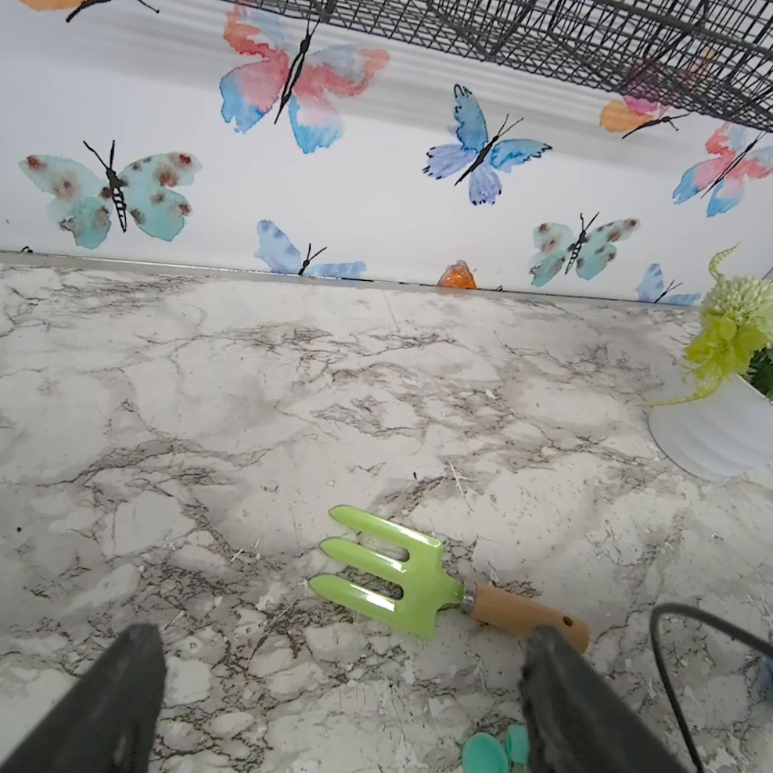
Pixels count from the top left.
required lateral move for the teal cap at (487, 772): Right
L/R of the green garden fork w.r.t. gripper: Right
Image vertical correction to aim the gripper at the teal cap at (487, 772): Down
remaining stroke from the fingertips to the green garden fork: 19.7 cm
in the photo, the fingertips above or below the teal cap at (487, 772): Above
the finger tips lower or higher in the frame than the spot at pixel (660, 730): Higher
